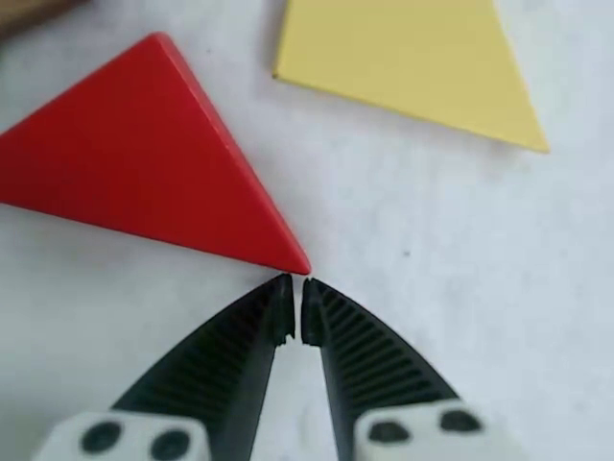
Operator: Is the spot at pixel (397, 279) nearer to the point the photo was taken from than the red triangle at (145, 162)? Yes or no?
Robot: no
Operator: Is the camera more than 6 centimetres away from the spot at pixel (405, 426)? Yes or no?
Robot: yes
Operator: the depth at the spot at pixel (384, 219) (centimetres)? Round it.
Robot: about 12 centimetres
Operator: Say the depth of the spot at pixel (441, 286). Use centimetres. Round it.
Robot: about 13 centimetres
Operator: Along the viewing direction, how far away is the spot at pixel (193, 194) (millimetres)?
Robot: about 108 millimetres
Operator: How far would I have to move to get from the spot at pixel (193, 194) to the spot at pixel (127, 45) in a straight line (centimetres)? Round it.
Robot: about 4 centimetres
